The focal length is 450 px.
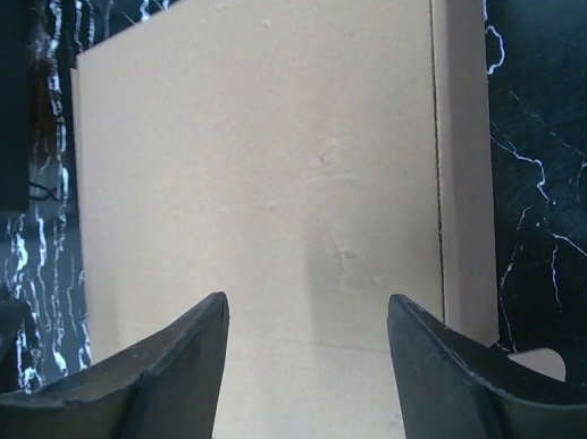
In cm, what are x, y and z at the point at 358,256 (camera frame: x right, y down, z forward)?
(2.6, 1.5, 18.0)

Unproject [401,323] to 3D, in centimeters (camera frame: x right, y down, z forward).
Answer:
(3.1, 3.0, 12.5)

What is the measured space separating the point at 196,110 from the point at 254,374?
139 mm

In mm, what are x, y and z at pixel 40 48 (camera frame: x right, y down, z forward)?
(-269, -182, 491)

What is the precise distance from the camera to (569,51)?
188 millimetres

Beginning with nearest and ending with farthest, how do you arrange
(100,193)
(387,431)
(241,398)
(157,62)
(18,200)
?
(387,431) → (241,398) → (157,62) → (100,193) → (18,200)

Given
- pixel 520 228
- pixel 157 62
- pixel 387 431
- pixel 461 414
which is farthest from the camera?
pixel 157 62

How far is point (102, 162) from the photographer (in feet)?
0.964

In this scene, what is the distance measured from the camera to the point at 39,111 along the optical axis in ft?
1.612

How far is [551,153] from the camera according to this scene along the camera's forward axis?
7.53 inches

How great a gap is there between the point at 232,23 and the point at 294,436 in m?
0.200

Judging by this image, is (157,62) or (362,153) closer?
(362,153)

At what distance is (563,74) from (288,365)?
0.176 metres

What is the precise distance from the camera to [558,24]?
0.628 feet

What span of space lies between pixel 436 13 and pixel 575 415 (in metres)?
0.155

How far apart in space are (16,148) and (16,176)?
2.9cm

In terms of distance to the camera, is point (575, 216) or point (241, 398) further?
point (241, 398)

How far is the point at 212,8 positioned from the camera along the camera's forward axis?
23.4 centimetres

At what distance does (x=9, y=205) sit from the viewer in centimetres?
44.1

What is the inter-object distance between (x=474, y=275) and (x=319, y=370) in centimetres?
7.7

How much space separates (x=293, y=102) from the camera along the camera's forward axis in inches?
7.92

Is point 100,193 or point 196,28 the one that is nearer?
point 196,28

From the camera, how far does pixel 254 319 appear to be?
0.699 ft
